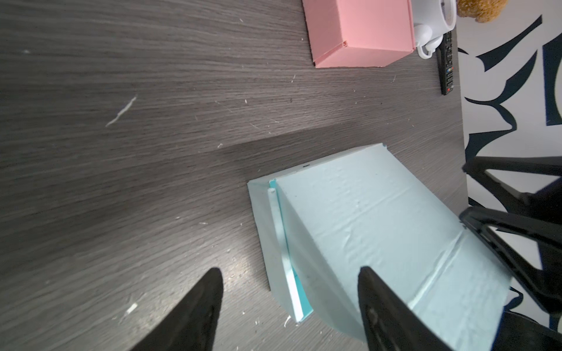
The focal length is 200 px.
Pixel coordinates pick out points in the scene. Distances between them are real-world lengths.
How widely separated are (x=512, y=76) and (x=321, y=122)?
0.591m

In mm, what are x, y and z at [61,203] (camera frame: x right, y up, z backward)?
(-123, -18, -107)

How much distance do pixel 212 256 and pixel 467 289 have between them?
0.174 meters

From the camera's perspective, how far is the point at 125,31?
12.3 centimetres

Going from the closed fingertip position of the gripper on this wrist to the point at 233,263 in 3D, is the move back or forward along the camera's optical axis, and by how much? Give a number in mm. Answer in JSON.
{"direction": "forward", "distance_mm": 66}

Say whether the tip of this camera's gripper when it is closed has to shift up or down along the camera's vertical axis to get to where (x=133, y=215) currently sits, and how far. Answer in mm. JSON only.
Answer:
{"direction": "up", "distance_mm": 23}

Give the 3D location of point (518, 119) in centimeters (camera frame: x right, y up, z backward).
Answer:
(56.7, 11.3, -47.9)

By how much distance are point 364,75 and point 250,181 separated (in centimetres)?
21.2

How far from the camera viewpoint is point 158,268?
132 millimetres

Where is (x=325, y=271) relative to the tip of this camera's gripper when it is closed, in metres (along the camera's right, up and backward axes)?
(0.022, -0.004, -0.016)

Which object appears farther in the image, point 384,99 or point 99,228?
point 384,99

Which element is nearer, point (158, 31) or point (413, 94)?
point (158, 31)

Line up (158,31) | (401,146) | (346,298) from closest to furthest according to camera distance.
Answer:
(346,298), (158,31), (401,146)

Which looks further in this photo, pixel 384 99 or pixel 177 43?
pixel 384 99

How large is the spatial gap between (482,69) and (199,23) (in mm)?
696

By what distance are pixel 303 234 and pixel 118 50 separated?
0.156 metres

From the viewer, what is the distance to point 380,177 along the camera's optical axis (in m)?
0.171

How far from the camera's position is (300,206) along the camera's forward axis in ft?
0.417

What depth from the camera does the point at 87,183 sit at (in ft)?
0.370

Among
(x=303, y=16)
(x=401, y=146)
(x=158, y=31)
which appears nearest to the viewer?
(x=158, y=31)

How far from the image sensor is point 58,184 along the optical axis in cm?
10.7

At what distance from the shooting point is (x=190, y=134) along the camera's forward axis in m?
0.144

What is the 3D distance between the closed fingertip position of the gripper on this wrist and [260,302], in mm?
103

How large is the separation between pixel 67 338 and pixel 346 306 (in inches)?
6.03

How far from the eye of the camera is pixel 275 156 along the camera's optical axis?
18.5cm

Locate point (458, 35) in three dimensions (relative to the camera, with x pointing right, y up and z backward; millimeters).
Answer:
(471, 341, -534)

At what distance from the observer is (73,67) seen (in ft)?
0.361
